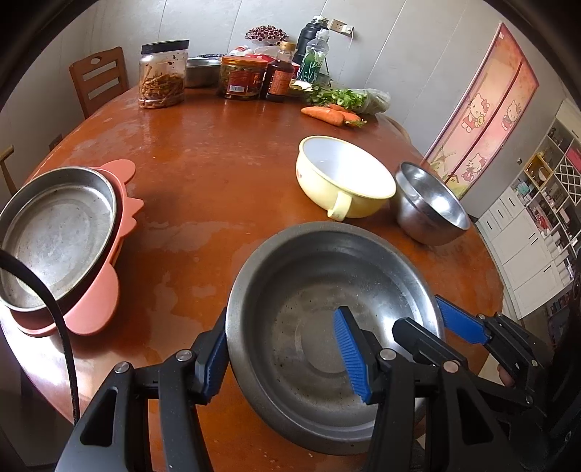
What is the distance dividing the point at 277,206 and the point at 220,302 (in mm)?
112

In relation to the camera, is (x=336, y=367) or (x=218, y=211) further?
(x=218, y=211)

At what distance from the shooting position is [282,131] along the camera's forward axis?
12.80 inches

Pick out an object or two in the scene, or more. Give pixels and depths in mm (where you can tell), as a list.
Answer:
- wooden chair [96,80]
- flat steel plate [54,236]
- round wooden table [217,181]: 214 mm
- wide steel basin [320,326]: 152 mm
- pink plastic plate [97,305]

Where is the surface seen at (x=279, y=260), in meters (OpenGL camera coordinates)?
(-0.005, -0.004, -0.134)

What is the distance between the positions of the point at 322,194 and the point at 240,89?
0.351 m

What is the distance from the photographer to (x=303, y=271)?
15.3 centimetres

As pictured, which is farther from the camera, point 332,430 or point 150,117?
point 150,117

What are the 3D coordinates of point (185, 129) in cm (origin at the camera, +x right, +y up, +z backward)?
(-15.1, 18.3, -26.6)

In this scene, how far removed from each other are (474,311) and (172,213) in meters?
0.370

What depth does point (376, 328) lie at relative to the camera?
159mm

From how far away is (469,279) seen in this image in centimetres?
24.7

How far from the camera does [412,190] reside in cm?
19.7

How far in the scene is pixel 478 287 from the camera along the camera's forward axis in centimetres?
24.5

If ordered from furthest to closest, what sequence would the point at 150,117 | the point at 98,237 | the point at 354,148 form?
1. the point at 150,117
2. the point at 354,148
3. the point at 98,237

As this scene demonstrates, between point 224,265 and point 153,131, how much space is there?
0.259 meters

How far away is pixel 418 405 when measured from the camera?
93 millimetres

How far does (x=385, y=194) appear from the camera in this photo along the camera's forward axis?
0.686ft
